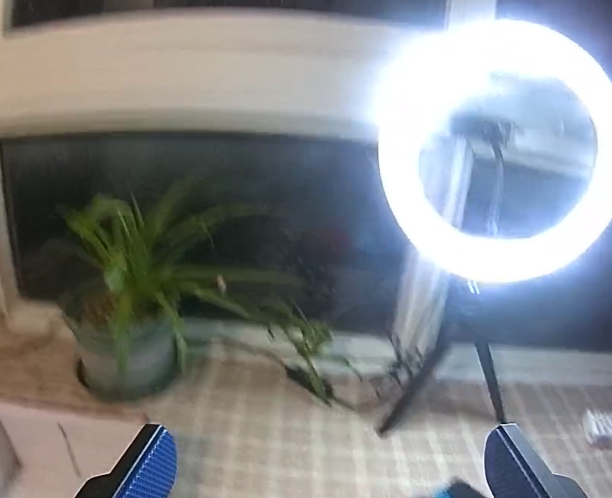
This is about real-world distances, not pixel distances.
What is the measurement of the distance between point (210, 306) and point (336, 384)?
0.221m

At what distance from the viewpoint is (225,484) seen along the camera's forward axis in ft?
1.396

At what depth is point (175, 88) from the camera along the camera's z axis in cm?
50.9

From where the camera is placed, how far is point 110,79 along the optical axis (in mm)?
507

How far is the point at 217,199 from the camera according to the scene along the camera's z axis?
609 millimetres

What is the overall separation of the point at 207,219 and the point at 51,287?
1.094ft

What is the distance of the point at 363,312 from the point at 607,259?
39.9 cm

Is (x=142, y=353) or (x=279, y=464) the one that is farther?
(x=142, y=353)

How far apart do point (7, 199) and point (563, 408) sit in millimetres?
917

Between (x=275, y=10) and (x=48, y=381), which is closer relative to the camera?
(x=275, y=10)

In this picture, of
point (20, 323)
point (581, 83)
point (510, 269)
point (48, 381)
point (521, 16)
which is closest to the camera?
point (581, 83)

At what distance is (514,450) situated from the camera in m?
0.090

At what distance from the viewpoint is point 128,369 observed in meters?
0.509

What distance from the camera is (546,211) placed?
1.834ft

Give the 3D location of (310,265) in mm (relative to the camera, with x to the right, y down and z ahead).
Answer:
(7, 23, 638)

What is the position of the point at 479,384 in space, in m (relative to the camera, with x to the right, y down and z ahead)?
(0.253, 0.194, 0.616)

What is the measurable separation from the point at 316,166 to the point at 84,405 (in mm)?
425

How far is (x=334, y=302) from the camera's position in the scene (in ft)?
2.002

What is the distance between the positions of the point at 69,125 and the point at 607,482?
2.740 ft

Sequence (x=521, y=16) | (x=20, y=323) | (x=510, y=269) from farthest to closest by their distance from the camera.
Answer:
1. (x=20, y=323)
2. (x=521, y=16)
3. (x=510, y=269)

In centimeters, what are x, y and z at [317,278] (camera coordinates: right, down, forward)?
(1.6, 4.2, 64.4)

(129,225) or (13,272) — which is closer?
(129,225)

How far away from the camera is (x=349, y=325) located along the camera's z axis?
2.205 feet
